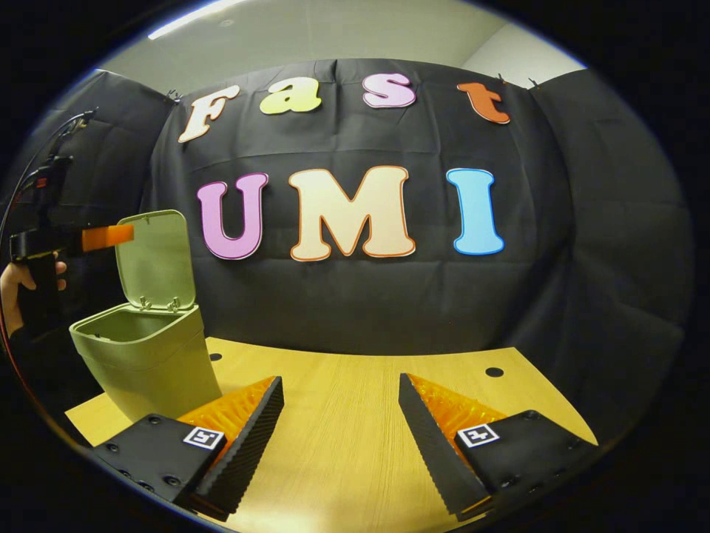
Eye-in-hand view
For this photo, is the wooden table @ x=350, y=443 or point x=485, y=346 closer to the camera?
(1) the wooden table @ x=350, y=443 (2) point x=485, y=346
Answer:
1
